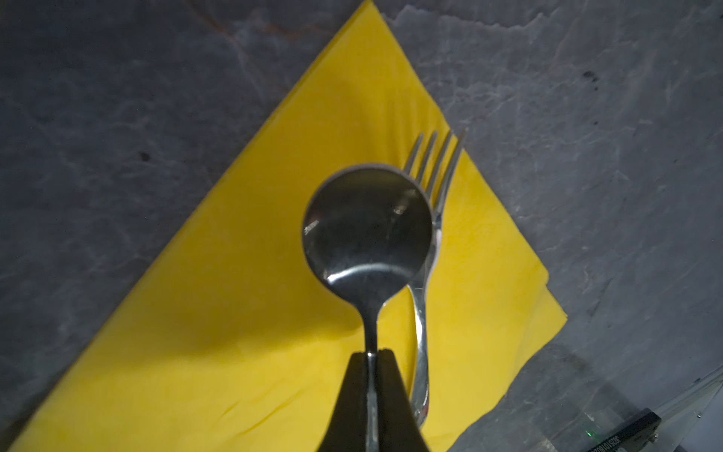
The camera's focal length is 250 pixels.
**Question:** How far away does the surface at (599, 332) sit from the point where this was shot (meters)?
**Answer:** 0.190 m.

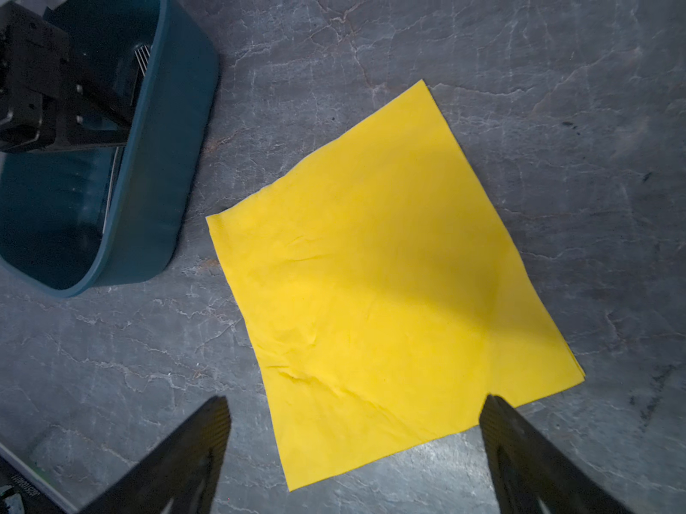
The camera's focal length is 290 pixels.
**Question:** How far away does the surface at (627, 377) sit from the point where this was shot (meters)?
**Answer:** 0.148 m.

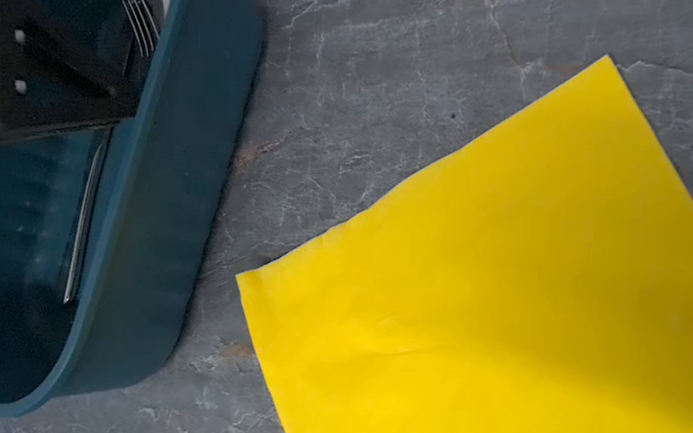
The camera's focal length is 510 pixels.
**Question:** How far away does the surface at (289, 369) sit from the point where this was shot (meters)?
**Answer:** 0.242 m.

